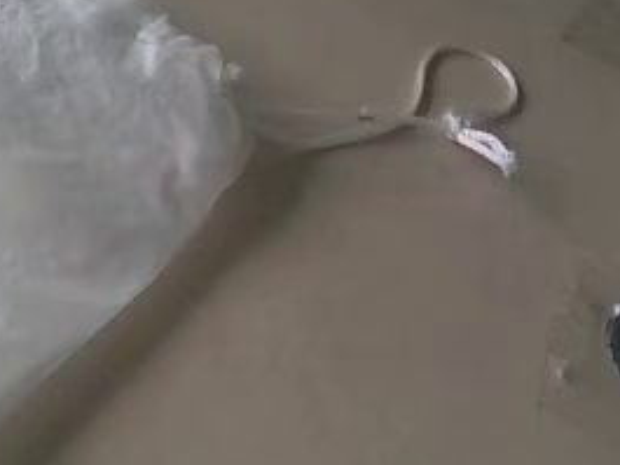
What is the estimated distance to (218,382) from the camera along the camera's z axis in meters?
0.208

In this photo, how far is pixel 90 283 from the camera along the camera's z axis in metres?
0.209

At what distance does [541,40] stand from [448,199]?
10.3 cm

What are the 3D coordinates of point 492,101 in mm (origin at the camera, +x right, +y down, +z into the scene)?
(58, -42, 310)

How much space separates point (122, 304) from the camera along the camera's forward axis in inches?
8.26

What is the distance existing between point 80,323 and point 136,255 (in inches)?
0.94

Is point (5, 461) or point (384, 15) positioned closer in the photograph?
point (5, 461)

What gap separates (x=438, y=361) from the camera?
0.236 m

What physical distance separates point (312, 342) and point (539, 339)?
0.217 feet

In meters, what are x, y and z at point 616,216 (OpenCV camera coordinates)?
(0.094, -0.005, 0.296)

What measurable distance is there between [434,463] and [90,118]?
0.118 m

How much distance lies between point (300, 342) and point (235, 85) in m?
0.083

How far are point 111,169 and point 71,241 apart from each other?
2.3cm

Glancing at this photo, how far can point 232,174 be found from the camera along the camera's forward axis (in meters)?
0.243

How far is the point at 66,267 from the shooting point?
0.209 m

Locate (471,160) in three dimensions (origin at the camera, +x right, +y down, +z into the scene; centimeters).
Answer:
(4.8, -2.1, 28.7)

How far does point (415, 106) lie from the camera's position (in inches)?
11.52

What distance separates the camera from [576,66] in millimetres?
343

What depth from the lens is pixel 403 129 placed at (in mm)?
284
